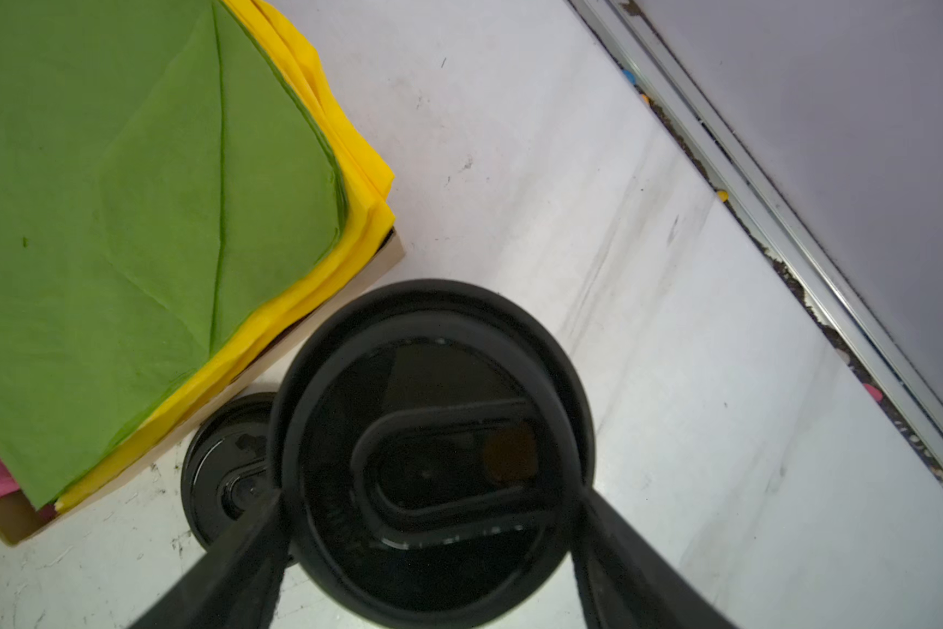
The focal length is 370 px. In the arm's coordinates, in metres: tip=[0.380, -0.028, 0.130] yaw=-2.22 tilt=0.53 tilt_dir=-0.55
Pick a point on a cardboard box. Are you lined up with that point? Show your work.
Cardboard box: at (11, 516)
Where the gripper would land: (421, 509)
Offset right in the image ≈ -0.182 m
Offset up in the image ≈ -0.034 m
Image right, in the arm's axes = (cos(yaw), sin(yaw)) = (cos(-2.22), sin(-2.22)) = (-0.605, -0.797)
Image up, in the arm's axes = (-sin(yaw), cos(yaw)) = (0.797, -0.605)
Move = offset right × image right + offset up × image up = -0.182 × (-0.605, -0.797) + (-0.034) × (0.797, -0.605) = (0.083, 0.166) m
Goal = tip + move = (0.380, -0.028) + (0.083, 0.166) = (0.463, 0.138) m
Distance to move = √(0.083² + 0.166²) = 0.186 m
Lined up (within 0.02 m)? 0.186 ≥ 0.02, so no
